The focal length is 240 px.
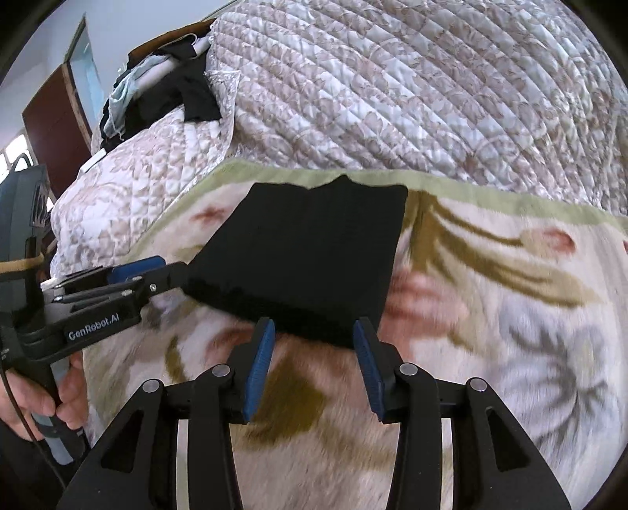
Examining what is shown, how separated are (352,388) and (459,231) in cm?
20.2

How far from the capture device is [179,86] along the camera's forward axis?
1.205 feet

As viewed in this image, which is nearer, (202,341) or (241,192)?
(202,341)

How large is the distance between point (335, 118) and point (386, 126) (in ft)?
0.295

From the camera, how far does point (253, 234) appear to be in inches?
10.08

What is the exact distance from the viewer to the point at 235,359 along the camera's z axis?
8.4 centimetres

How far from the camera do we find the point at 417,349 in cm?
15.6

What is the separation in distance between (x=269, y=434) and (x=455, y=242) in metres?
0.245

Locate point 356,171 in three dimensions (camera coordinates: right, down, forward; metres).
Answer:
(0.073, -0.152, 0.377)

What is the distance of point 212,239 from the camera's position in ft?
0.855

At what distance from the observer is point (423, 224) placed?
24.9 centimetres

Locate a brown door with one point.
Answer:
[59,130]

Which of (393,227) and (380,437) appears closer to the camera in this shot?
(380,437)

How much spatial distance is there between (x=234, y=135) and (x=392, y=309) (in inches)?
18.74

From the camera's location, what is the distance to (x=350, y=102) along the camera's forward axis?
34.1 centimetres

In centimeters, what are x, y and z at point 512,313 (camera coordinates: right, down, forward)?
(16.9, 4.3, 14.9)

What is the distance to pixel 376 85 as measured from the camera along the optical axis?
311 mm

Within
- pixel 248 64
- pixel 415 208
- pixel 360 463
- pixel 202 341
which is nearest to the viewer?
pixel 360 463
